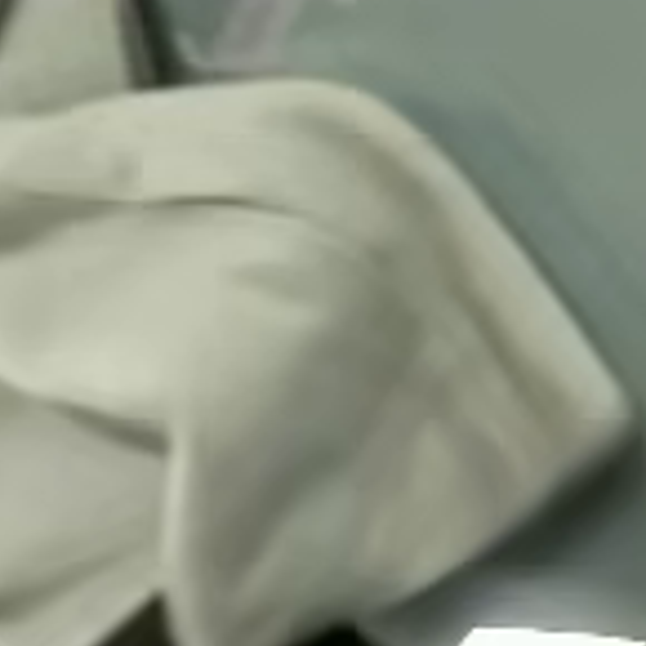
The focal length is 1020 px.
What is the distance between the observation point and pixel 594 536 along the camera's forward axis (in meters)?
0.137

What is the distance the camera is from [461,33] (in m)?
0.130

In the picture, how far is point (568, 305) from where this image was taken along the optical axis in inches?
5.04

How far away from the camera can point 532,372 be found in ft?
0.409

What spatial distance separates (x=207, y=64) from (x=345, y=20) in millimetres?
24

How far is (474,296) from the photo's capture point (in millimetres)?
126

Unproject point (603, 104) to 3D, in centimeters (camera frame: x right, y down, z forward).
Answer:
(3.1, -2.4, 12.0)

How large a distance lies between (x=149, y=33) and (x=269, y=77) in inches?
0.93

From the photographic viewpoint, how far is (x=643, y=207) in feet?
0.397

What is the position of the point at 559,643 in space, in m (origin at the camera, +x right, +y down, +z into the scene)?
(0.034, 0.047, 0.149)

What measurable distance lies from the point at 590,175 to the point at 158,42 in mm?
70

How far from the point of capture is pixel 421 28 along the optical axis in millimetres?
134

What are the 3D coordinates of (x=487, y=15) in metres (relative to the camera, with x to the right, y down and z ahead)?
(0.019, -0.036, 0.127)

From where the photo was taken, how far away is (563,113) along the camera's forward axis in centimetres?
12.3

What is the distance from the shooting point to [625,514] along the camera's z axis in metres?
0.134

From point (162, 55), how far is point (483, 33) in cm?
5.3

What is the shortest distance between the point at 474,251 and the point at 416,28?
1.21 inches

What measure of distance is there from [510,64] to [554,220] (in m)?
0.019
